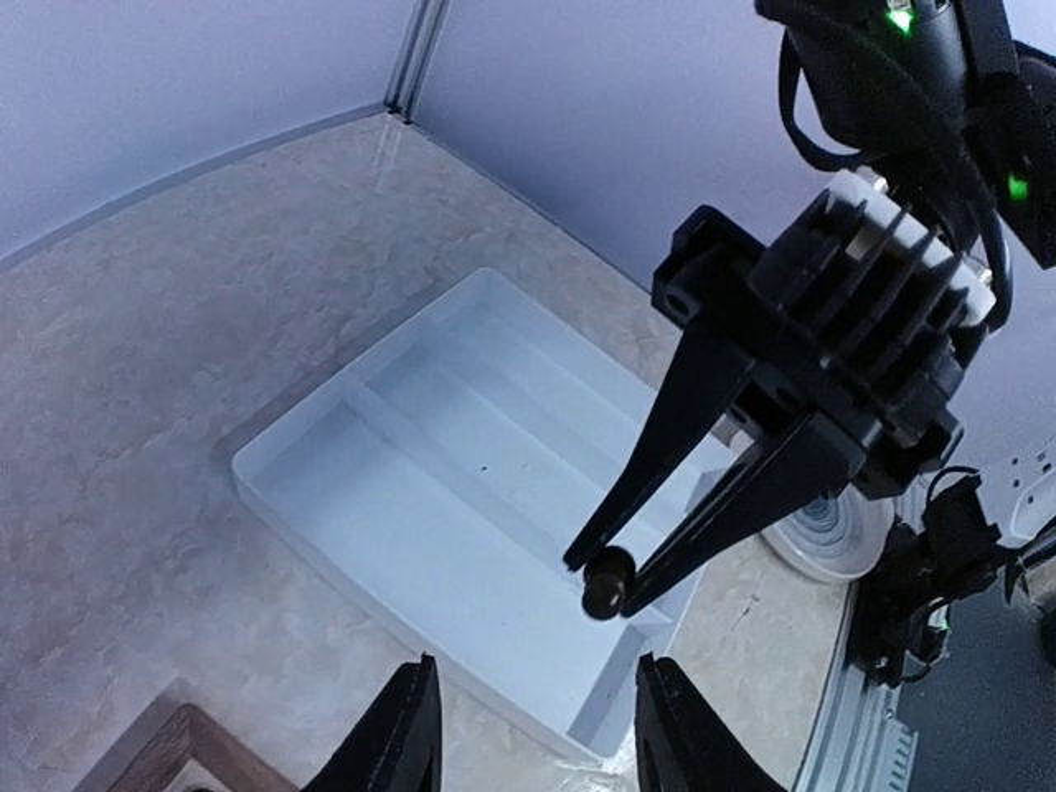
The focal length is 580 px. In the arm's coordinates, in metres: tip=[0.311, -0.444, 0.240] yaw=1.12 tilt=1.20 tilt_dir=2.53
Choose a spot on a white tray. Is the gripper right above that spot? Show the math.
White tray: at (434, 479)
Going straight down, the gripper lands at: (368, 762)
Offset right in the image ≈ 0.023 m
Offset up in the image ≈ 0.180 m
Image right, in the arm's axes = (cos(yaw), sin(yaw)) = (cos(1.12), sin(1.12)) = (0.436, 0.900)
Image up, in the arm's axes = (-sin(yaw), cos(yaw)) = (-0.900, 0.436)
Move = offset right · image right + offset up · image up = 0.023 · (0.436, 0.900) + 0.180 · (-0.900, 0.436) = (-0.152, 0.099) m
New position = tip + move = (0.311, -0.444) + (-0.152, 0.099) = (0.159, -0.345) m
Distance to move = √((-0.152)² + 0.099²) = 0.181 m
Lined up (within 0.02 m)? 0.181 ≥ 0.02, so no
